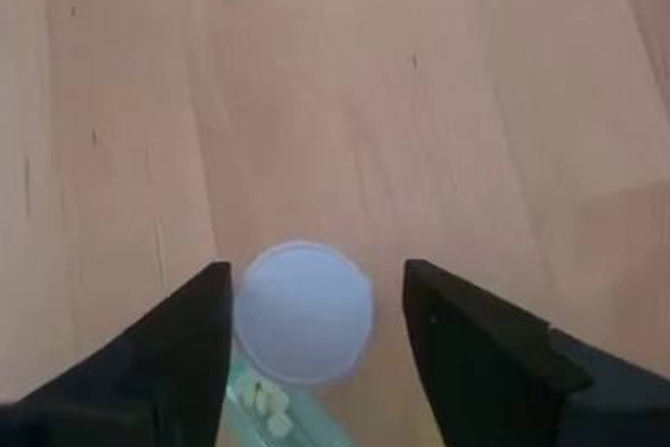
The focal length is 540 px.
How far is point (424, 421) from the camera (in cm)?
14.2
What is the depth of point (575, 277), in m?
0.147
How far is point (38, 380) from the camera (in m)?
0.154
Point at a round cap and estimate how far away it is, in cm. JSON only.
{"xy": [302, 310], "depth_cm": 9.2}
